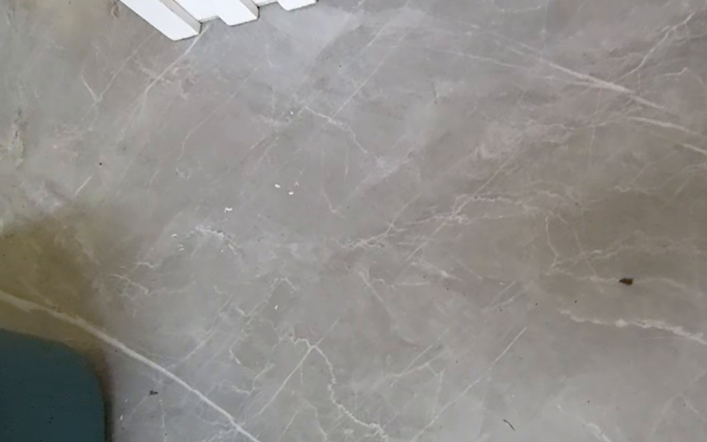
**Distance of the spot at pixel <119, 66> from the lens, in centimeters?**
Close to 38.4 cm.

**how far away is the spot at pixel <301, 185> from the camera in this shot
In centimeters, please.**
Roughly 29.5 cm.

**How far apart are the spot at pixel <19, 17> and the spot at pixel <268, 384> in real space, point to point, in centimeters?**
Estimated: 30.4 cm.

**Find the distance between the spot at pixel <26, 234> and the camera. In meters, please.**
It's 0.377 m away.

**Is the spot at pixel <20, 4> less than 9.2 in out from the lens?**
no

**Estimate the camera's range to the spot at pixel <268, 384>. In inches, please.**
The spot at pixel <268, 384> sits about 10.6 in away.

